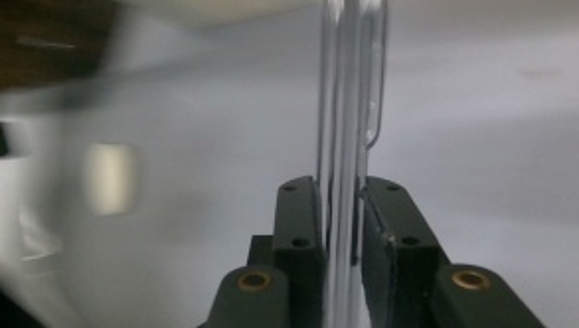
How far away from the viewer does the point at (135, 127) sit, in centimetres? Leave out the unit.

34.8

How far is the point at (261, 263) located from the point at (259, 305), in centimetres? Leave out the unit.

1.4

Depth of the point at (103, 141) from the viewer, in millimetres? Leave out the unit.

380

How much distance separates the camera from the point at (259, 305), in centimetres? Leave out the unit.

6.1

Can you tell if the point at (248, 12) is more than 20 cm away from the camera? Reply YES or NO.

YES.

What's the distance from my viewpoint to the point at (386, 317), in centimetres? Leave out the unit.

7.4

